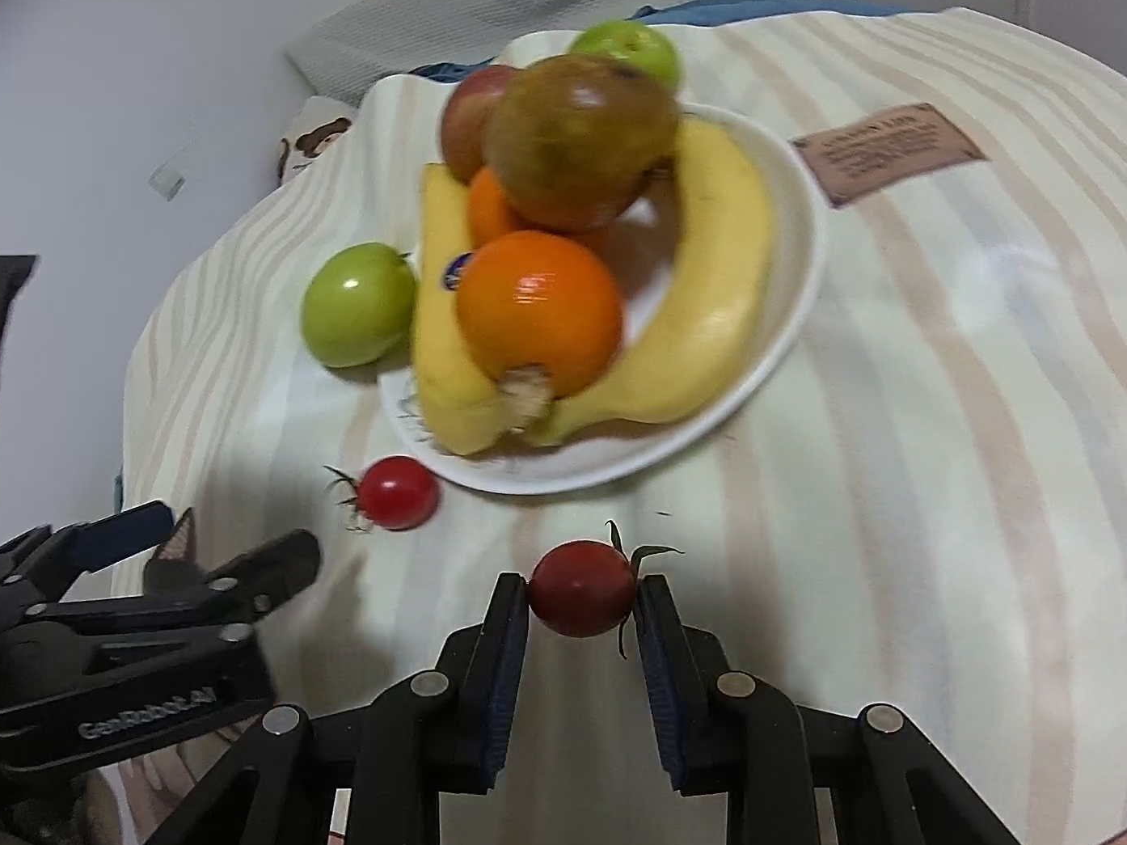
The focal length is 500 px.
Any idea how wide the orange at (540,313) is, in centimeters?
4.8 centimeters
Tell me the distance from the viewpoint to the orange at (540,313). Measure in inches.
5.1 inches
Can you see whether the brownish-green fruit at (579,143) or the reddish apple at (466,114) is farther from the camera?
the reddish apple
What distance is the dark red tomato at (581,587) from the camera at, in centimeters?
11.1 centimeters
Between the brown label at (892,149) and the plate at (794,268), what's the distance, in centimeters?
8.3 centimeters
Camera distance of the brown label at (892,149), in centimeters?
13.7 centimeters
